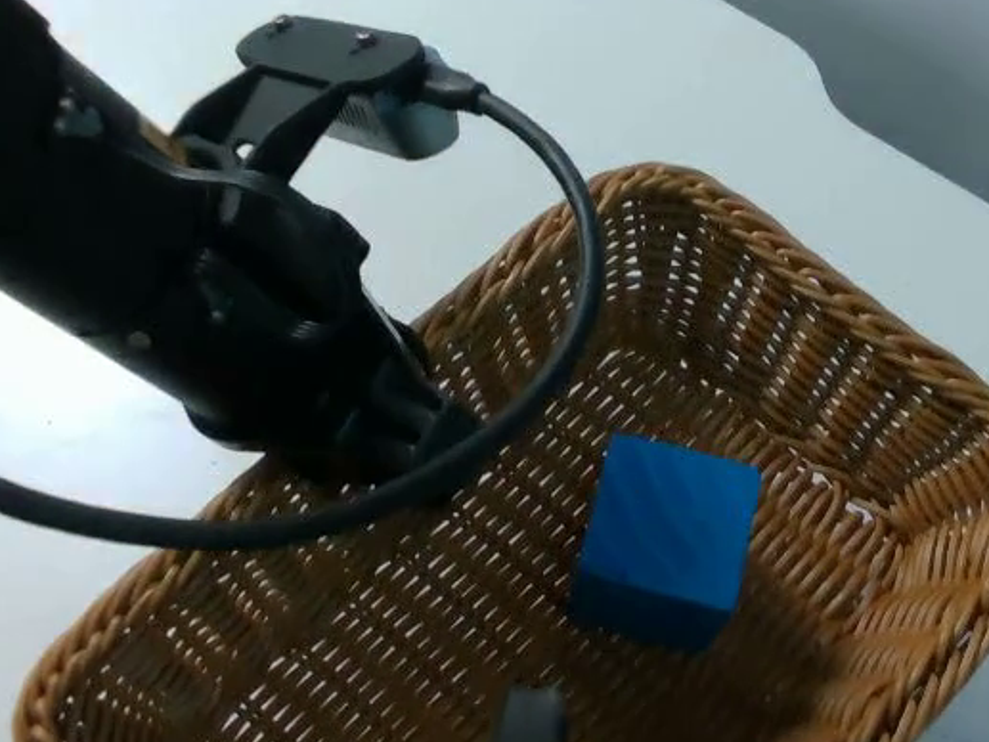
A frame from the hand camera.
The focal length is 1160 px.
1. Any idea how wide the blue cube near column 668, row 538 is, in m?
Something like 0.05 metres.
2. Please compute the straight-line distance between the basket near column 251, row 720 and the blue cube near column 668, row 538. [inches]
I'd say 6 inches.
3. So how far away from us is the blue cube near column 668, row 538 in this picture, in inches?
Looks like 15 inches.
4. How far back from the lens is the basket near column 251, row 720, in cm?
About 41 centimetres from the camera.
